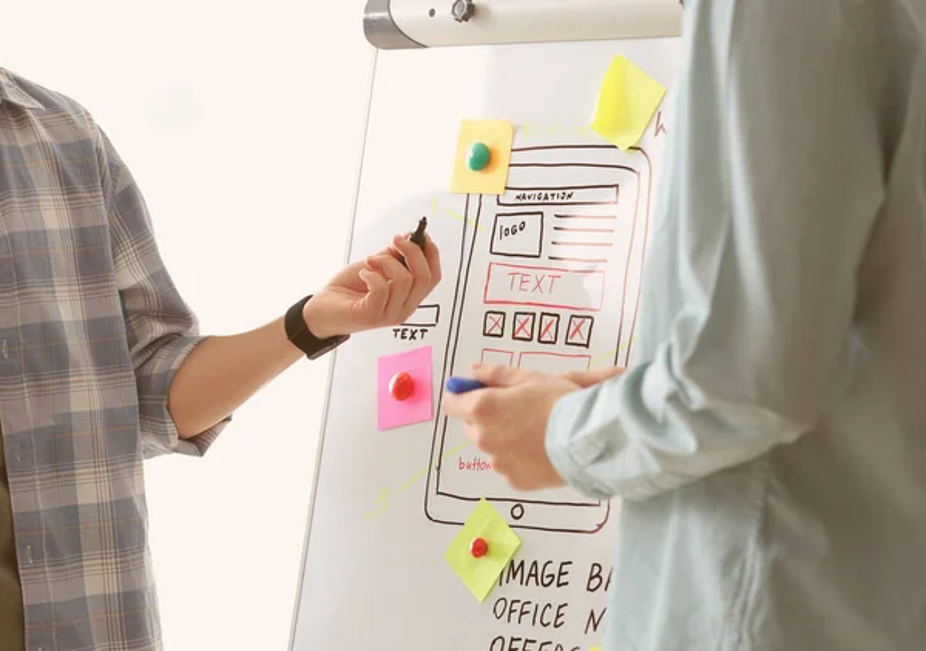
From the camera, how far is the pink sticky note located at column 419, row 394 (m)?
1.55 m
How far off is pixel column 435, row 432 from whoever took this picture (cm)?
154 cm
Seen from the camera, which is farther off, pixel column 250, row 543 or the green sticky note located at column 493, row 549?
Pixel column 250, row 543
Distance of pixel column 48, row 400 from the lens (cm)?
148 cm
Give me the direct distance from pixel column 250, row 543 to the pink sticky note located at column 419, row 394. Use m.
0.47 m
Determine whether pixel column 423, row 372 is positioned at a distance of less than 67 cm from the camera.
No
